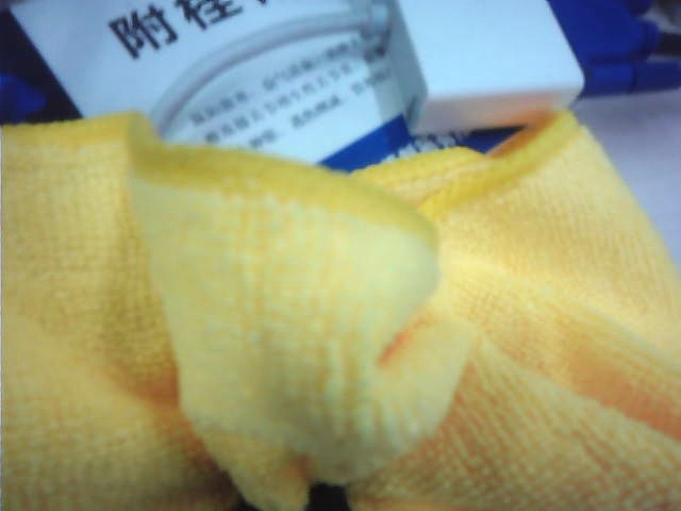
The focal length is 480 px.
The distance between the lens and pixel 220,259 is 2.9 inches.
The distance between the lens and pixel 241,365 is 3.0 inches.
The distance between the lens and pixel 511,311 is 4.0 inches.
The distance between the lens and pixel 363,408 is 3.0 inches.
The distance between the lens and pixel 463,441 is 3.2 inches.
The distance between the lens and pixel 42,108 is 4.1 inches.
